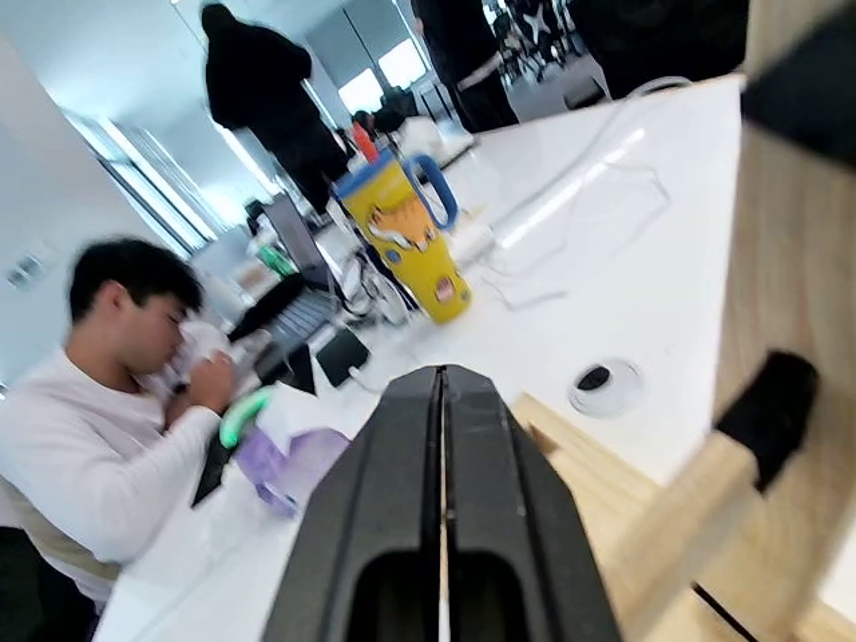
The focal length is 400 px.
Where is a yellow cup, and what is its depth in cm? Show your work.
Location: (381, 197)
Edges: (374, 162), (470, 301)
Span in the image = sqrt((470 - 374)^2 + (301 - 162)^2) = 169 px
True span: about 21.1 cm
Depth = focal length * true span / span in the image = 400 * 21.1 / 169 = 49.9 cm
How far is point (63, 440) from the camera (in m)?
0.644
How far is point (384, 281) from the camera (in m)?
0.599
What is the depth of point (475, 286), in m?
0.589
